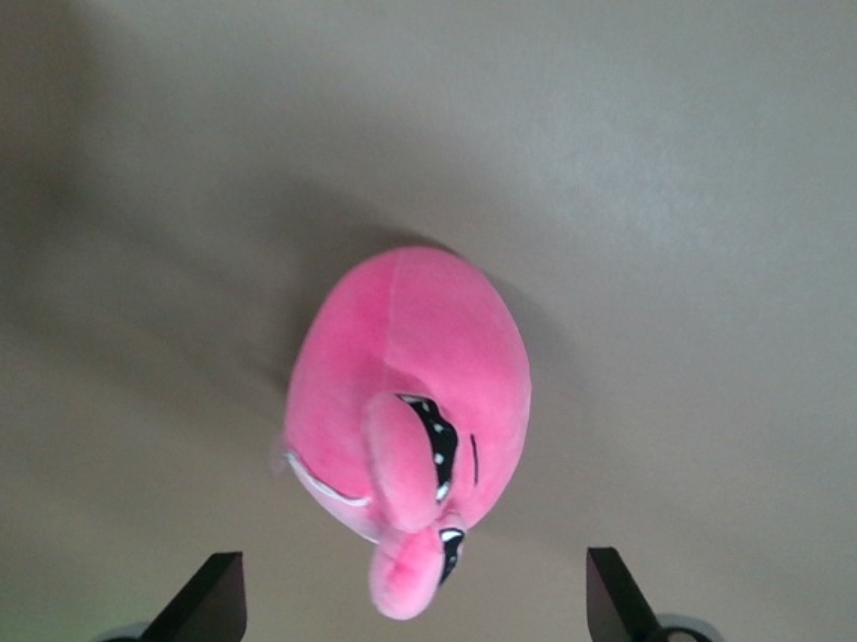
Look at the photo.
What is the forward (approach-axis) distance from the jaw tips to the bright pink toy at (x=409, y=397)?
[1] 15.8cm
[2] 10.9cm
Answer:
[2] 10.9cm
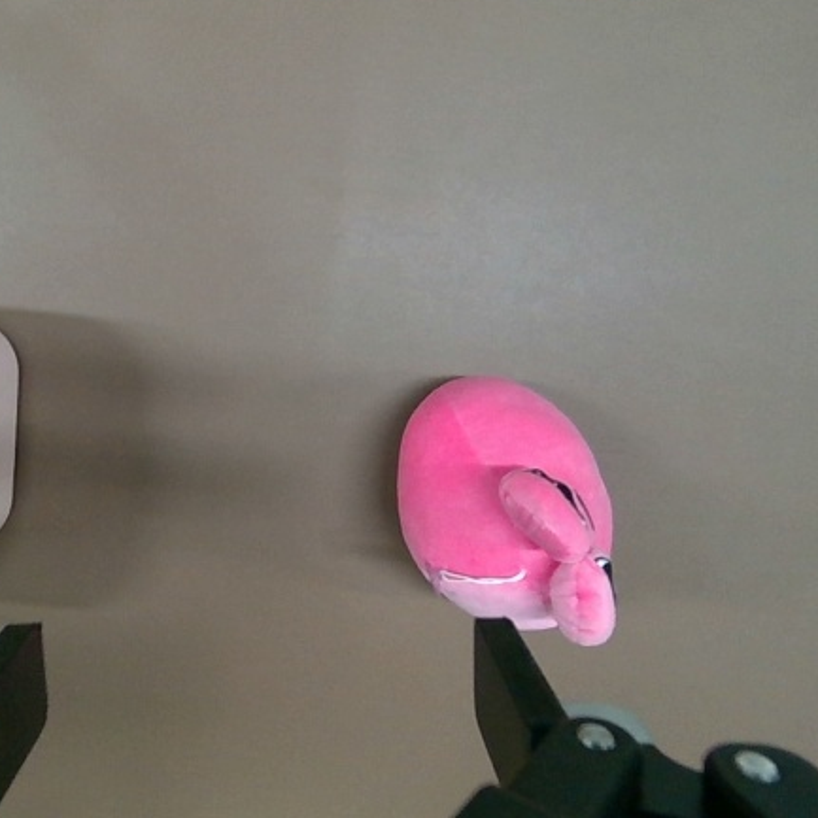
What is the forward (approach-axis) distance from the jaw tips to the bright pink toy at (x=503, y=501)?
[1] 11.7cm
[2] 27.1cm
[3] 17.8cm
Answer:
[2] 27.1cm
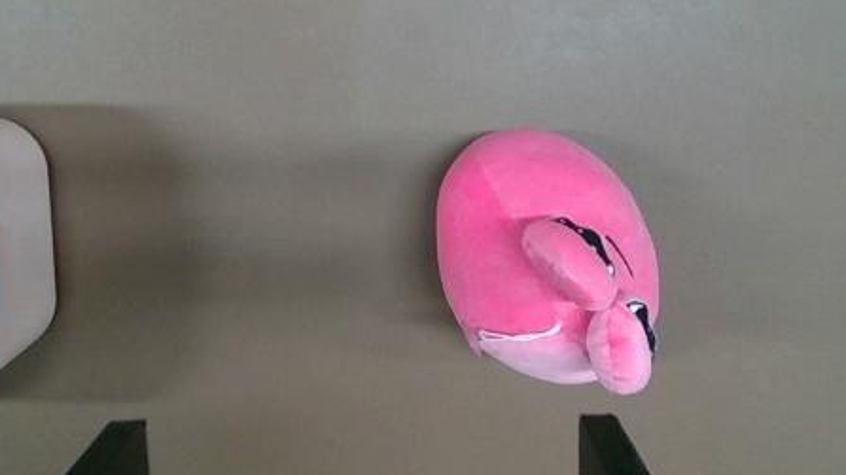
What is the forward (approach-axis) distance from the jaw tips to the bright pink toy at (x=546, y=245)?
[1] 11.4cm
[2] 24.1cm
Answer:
[2] 24.1cm
